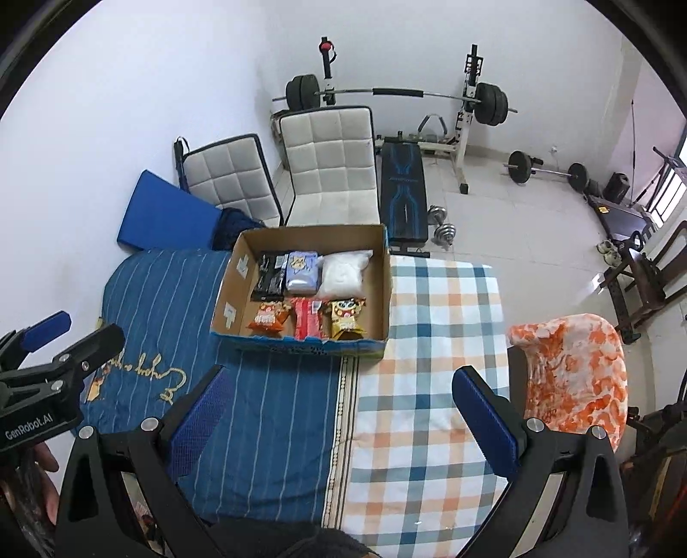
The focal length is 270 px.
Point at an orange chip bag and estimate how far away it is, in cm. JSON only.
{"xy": [270, 316], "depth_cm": 51.6}
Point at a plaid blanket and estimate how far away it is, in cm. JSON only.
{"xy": [423, 487], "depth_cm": 37.0}
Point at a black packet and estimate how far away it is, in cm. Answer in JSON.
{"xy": [268, 289], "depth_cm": 58.0}
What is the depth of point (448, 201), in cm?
166.5
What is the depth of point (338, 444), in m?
0.432
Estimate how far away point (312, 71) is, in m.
1.451
